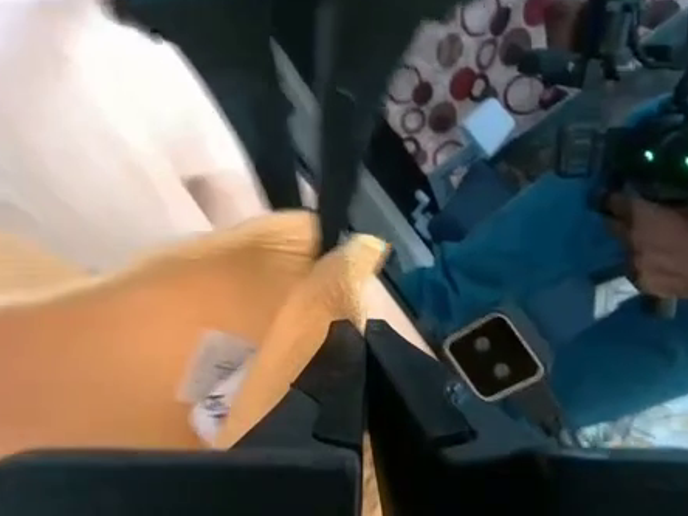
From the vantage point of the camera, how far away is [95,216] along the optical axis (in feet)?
0.674

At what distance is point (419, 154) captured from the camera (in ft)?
6.188

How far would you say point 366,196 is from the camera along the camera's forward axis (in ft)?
6.769

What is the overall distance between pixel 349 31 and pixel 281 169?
3.5 centimetres

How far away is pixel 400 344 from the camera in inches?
3.61

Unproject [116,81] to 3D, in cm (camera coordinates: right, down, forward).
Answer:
(-12.0, -9.3, 25.8)

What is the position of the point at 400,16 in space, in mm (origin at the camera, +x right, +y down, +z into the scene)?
(11, -48, 102)

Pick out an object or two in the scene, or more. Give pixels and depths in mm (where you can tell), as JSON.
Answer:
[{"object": "label", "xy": [216, 389], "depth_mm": 165}, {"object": "towel", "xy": [309, 332]}]

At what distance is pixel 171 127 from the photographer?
0.267m

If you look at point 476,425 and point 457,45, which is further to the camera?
point 457,45

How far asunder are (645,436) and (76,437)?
2296mm

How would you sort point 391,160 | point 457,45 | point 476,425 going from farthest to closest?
point 391,160, point 457,45, point 476,425

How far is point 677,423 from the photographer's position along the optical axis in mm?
1915

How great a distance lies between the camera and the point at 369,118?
0.116m

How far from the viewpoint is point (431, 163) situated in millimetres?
1867

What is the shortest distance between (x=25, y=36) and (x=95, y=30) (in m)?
0.043

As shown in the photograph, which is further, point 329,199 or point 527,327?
point 527,327

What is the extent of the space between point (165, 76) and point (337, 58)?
0.715ft
